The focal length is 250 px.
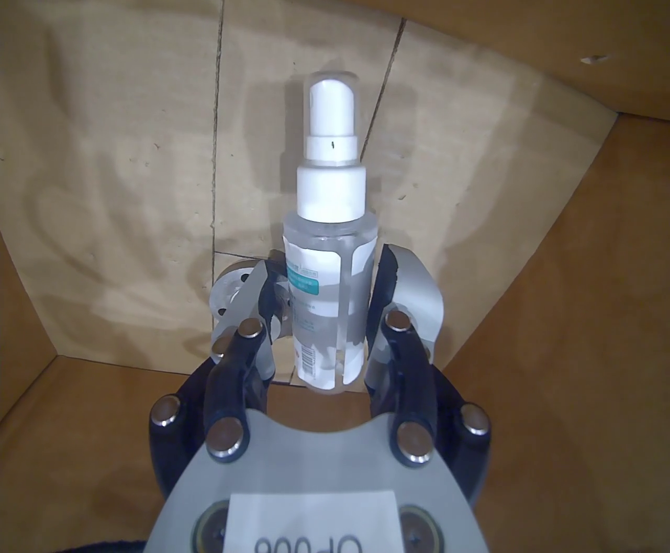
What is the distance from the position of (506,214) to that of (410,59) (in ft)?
0.28

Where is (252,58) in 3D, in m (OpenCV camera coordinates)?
(-0.025, -0.076, 0.087)

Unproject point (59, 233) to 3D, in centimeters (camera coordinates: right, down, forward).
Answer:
(-13.6, -1.9, 12.5)

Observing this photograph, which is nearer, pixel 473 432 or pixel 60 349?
pixel 473 432

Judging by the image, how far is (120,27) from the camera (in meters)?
0.08

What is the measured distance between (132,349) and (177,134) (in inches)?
5.90

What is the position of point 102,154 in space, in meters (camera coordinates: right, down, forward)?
(-0.093, -0.050, 0.104)

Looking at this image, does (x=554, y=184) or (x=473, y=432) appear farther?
(x=554, y=184)

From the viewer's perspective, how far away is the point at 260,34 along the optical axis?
8.3 centimetres

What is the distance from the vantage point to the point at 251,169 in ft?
0.36

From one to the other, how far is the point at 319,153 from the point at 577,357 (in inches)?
5.64

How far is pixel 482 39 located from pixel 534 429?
0.17 m

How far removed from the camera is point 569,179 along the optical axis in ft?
0.36

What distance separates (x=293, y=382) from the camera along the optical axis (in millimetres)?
196

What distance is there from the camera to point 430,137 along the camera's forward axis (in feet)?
0.34

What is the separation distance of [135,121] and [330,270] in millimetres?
98

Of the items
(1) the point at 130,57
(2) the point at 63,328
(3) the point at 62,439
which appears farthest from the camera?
(2) the point at 63,328

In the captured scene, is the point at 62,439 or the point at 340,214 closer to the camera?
the point at 340,214

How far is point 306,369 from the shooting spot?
120 millimetres

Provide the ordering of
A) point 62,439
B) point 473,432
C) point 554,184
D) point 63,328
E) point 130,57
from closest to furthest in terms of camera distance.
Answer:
point 473,432 < point 130,57 < point 554,184 < point 62,439 < point 63,328

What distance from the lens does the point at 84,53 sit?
83 millimetres

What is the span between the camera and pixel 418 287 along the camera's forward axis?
0.09 metres
